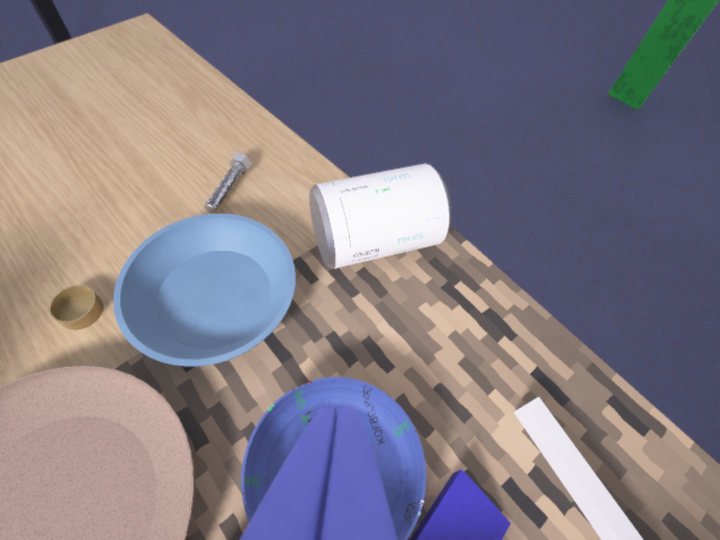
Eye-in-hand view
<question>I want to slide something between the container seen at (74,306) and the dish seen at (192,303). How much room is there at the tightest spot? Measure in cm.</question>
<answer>~2.4 cm</answer>
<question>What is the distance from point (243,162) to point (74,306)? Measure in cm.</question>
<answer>~19.9 cm</answer>
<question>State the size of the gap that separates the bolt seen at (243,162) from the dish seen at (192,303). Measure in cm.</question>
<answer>~2.5 cm</answer>
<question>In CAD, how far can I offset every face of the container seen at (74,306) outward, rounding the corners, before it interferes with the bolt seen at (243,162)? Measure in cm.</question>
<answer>~11.9 cm</answer>
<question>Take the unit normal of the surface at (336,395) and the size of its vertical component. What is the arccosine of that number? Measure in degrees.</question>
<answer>~55°</answer>
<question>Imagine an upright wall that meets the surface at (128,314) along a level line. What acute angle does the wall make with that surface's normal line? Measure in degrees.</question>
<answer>~63°</answer>
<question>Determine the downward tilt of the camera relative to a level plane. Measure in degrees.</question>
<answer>~58°</answer>
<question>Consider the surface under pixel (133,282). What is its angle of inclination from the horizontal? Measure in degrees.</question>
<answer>~59°</answer>
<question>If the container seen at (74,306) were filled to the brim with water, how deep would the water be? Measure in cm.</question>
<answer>~1.1 cm</answer>
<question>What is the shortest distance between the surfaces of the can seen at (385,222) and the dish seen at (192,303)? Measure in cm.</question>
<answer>~2.8 cm</answer>
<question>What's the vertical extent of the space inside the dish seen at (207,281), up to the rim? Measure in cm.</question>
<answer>~2.5 cm</answer>
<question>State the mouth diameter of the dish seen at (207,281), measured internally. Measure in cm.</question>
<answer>~13.1 cm</answer>
